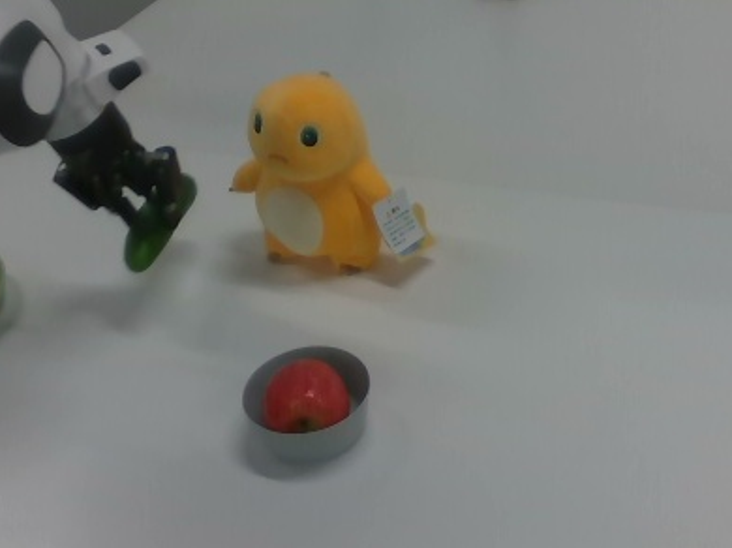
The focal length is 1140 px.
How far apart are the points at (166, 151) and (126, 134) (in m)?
0.042
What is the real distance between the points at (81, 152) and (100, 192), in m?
0.087
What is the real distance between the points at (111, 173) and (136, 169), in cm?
3.0
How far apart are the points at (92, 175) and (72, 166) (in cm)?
3.8
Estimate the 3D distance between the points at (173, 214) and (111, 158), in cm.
11.4
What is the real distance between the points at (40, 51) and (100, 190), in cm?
23.4
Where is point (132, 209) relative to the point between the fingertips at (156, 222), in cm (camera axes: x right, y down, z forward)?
-2.6, -1.4, 0.0
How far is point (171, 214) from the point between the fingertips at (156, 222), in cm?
3.6
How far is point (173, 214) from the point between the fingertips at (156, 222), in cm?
3.7
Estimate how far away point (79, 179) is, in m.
1.185
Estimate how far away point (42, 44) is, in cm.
97.4
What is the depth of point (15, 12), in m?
0.974
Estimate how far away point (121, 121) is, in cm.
111.8
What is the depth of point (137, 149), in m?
1.141
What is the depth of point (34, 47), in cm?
95.9
